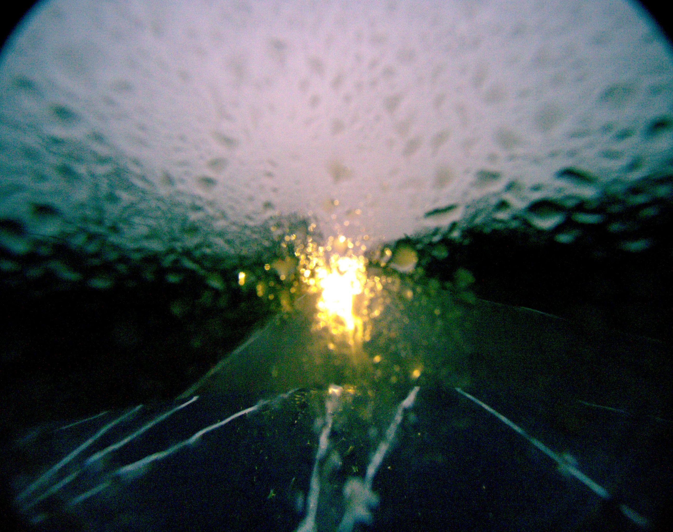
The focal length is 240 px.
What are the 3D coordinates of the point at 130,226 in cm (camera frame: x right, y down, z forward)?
(-3227, -648, 3678)

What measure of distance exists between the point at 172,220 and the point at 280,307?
1451 inches

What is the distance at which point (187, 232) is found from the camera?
42.6 metres

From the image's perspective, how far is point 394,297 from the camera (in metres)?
12.1

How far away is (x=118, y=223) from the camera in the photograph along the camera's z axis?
2885 centimetres

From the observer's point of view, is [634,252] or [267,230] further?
[267,230]

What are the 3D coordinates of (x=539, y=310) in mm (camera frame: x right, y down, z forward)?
(6581, 1373, 7723)

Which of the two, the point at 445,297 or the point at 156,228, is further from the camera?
the point at 156,228

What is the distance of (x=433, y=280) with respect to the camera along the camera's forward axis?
21.2 metres

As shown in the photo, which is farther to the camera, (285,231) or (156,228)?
(285,231)

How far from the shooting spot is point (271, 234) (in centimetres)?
6425

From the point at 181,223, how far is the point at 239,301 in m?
36.8

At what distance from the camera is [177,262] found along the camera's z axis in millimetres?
36951

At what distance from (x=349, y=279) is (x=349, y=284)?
4071mm

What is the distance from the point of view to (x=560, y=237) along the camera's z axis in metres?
11.4

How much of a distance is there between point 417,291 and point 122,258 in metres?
36.2

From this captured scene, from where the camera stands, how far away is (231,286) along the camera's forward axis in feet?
48.8

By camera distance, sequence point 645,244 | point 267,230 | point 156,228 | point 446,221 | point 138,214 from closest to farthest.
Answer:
point 645,244 → point 446,221 → point 138,214 → point 156,228 → point 267,230

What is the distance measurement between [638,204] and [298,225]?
63.1 metres

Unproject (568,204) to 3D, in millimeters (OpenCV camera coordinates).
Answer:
(12031, -3359, 12344)

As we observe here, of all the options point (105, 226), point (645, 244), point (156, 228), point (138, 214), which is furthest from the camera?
point (156, 228)

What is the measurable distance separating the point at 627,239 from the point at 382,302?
10.2 m

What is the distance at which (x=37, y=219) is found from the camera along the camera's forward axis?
2882cm
